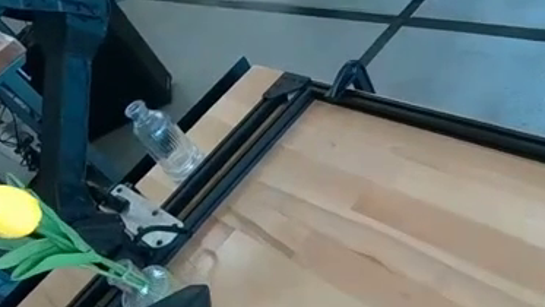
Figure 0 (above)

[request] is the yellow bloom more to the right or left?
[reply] left
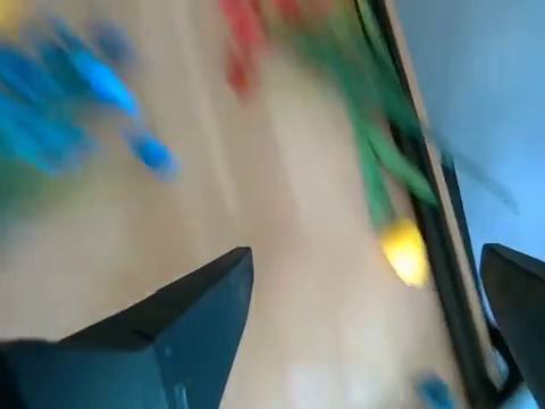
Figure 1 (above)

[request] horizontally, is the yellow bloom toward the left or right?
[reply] right
